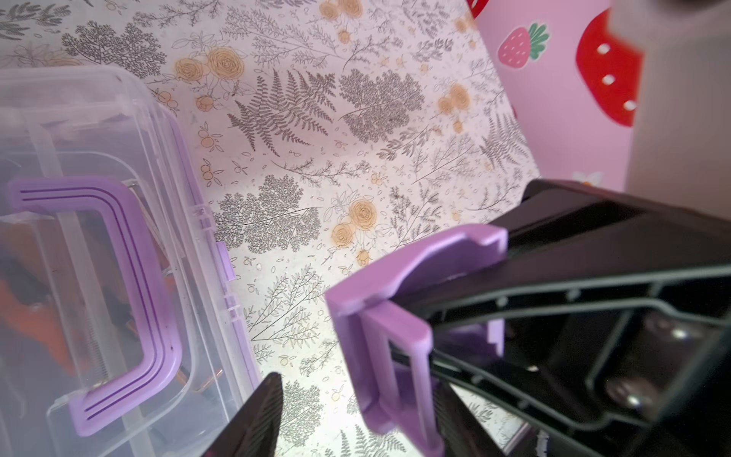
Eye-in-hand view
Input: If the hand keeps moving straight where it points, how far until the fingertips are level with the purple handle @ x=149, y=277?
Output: 6.5 cm
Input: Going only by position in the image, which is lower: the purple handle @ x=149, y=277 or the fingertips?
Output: the fingertips
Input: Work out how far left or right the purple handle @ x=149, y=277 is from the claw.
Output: left: 12.0 cm
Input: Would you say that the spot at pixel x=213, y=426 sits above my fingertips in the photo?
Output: no
